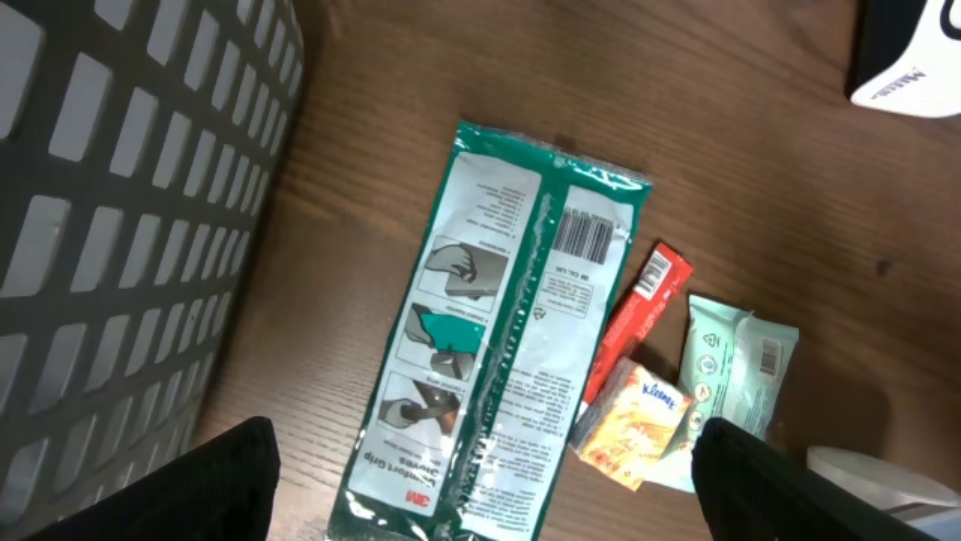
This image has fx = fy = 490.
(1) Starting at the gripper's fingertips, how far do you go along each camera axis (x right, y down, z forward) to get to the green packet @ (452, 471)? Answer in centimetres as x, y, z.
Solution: -2.0, 9.8, 22.4
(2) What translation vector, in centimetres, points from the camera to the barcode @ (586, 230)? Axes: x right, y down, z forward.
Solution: 6.9, -2.7, 32.8
